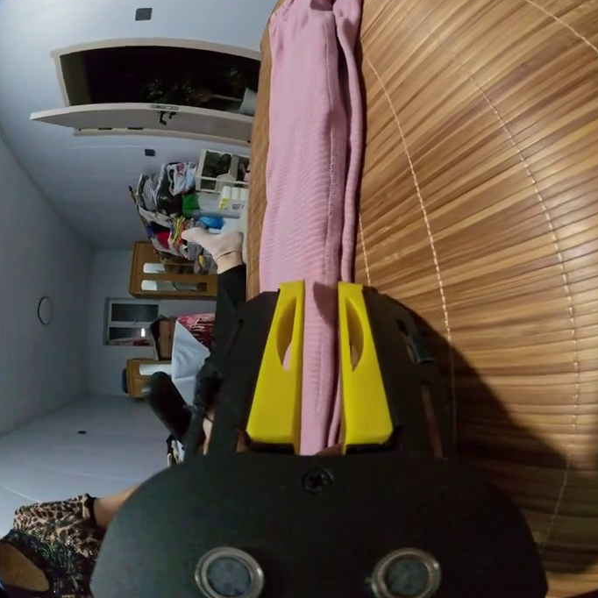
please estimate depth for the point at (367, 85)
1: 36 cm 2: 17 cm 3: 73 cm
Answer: 2
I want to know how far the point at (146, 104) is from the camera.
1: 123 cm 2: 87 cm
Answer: 1
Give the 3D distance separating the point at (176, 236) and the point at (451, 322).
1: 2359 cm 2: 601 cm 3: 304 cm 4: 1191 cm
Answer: 3
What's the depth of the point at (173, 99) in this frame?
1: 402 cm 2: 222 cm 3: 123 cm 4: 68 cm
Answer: 2
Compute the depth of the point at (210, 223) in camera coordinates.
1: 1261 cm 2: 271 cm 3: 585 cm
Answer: 2
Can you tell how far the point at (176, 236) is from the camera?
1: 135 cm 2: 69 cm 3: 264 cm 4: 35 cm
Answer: 3
